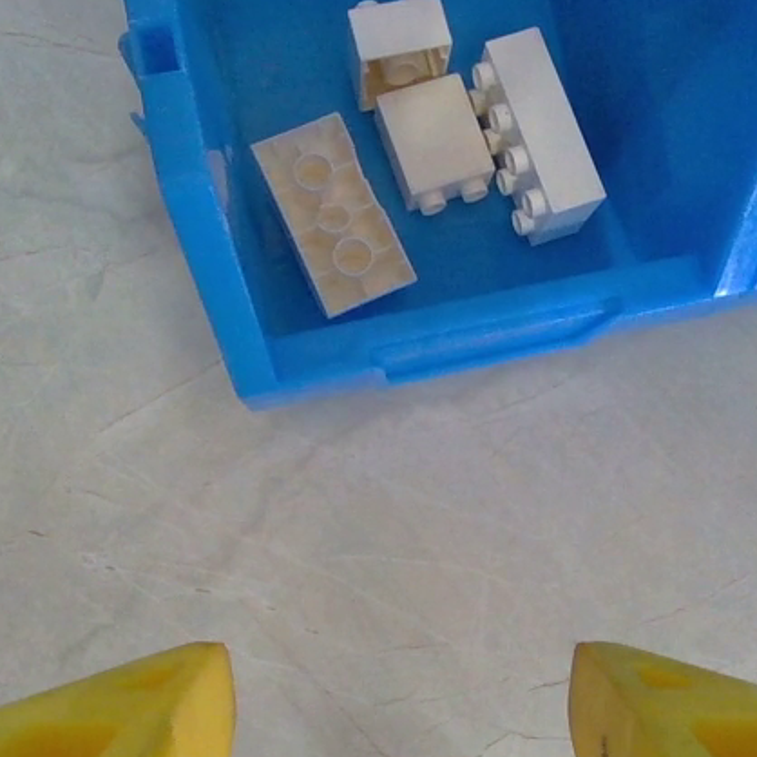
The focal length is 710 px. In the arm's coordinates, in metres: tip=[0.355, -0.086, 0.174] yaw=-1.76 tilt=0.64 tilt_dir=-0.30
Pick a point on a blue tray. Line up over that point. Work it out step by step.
Blue tray: at (718, 89)
Spot straight below the gripper: (363, 598)
Error right in the image ≈ 0.092 m
Error up in the image ≈ 0.137 m
Image right, in the arm's axes = (cos(yaw), sin(yaw)) = (cos(-1.76), sin(-1.76)) = (-0.188, -0.982)
Image up, in the arm's axes = (-sin(yaw), cos(yaw)) = (0.982, -0.188)
Move = error right · image right + error up · image up = 0.092 · (-0.188, -0.982) + 0.137 · (0.982, -0.188) = (0.117, -0.116) m
Target = tip + move = (0.355, -0.086) + (0.117, -0.116) = (0.472, -0.202) m
Length of the move = √(0.117² + (-0.116)²) = 0.165 m
Lined up already (within 0.02 m)? 0.165 ≥ 0.02, so no
